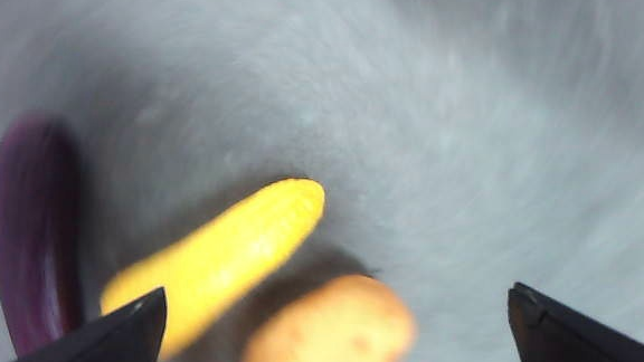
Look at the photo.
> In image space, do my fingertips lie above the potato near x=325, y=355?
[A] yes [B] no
[A]
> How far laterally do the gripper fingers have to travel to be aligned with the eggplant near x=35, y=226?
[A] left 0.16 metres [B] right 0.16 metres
[A]
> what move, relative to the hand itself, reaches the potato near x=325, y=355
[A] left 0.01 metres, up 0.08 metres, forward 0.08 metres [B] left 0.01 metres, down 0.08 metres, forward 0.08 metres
[B]
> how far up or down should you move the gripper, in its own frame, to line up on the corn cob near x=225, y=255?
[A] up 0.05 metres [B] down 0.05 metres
[B]
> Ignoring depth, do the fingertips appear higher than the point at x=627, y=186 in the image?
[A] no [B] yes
[A]
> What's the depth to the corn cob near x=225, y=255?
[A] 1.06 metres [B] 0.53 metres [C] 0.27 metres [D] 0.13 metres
[C]
